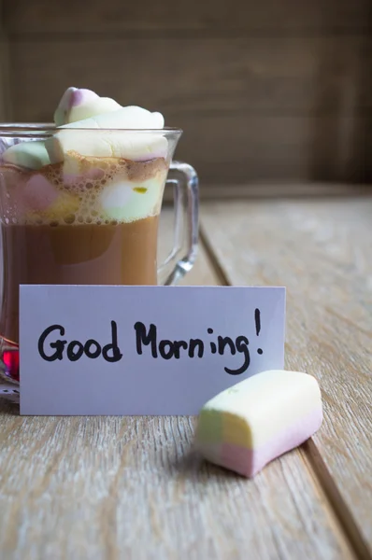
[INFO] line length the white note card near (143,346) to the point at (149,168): 6.3 centimeters
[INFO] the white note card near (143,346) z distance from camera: 35.8 centimeters
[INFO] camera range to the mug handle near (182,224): 45.7 centimeters
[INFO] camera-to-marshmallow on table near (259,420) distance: 31.4 centimeters
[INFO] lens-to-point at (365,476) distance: 32.0 centimeters
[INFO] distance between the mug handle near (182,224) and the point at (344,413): 12.9 centimeters
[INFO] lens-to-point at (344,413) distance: 36.6 centimeters
